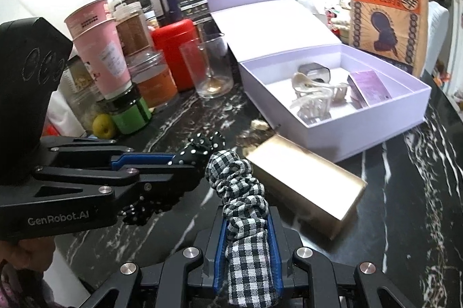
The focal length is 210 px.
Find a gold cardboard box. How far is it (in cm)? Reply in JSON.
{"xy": [323, 191], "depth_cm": 14.9}
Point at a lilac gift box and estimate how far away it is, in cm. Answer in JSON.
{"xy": [272, 34], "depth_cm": 35.8}
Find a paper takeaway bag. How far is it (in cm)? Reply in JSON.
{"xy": [390, 18], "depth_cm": 24.4}
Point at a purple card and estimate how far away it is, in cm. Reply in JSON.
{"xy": [369, 90], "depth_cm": 24.4}
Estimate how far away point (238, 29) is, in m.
0.370
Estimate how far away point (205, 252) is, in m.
0.081
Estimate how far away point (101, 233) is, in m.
0.198
